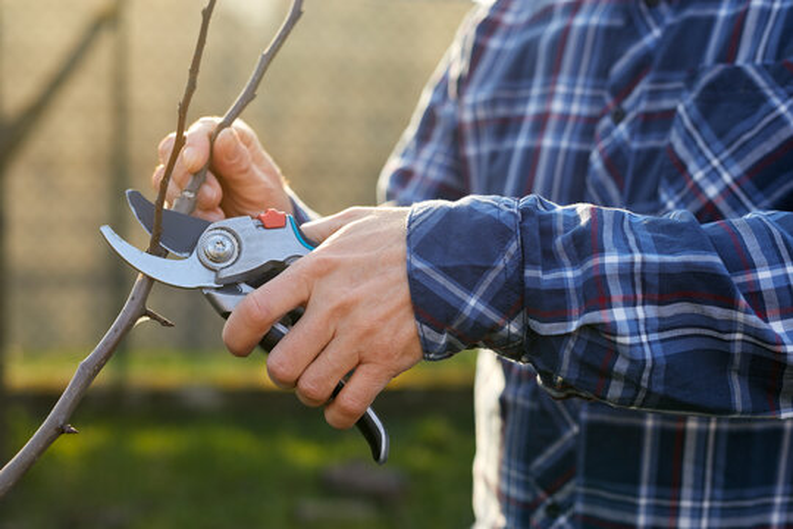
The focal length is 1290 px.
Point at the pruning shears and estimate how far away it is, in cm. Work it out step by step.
Pixel: (229, 269)
Endpoints: (127, 193), (388, 443)
Size in pixels = √((388 − 127)² + (443 − 193)²) = 361 px
True size ≈ 21.3 cm
Distance from the camera = focal length × true size / size in pixels = 1290 × 21.3 / 361 = 76.1 cm
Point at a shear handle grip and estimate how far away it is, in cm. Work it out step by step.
Pixel: (366, 419)
Endpoints: (270, 329), (388, 448)
Size in pixels = √((388 − 270)² + (448 − 329)²) = 168 px
True size ≈ 9.7 cm
Distance from the camera = focal length × true size / size in pixels = 1290 × 9.7 / 168 = 74.5 cm
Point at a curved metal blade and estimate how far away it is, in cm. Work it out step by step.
Pixel: (160, 265)
Endpoints: (102, 234), (218, 287)
Size in pixels = √((218 − 102)² + (287 − 234)²) = 128 px
True size ≈ 7.4 cm
Distance from the camera = focal length × true size / size in pixels = 1290 × 7.4 / 128 = 74.6 cm
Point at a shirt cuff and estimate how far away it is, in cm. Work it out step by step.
Pixel: (466, 275)
Endpoints: (460, 200), (470, 347)
Size in pixels = √((470 − 460)² + (347 − 200)²) = 147 px
True size ≈ 8.1 cm
Distance from the camera = focal length × true size / size in pixels = 1290 × 8.1 / 147 = 71.1 cm
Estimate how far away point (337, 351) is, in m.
0.698
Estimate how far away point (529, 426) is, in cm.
91.5
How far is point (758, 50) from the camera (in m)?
0.837
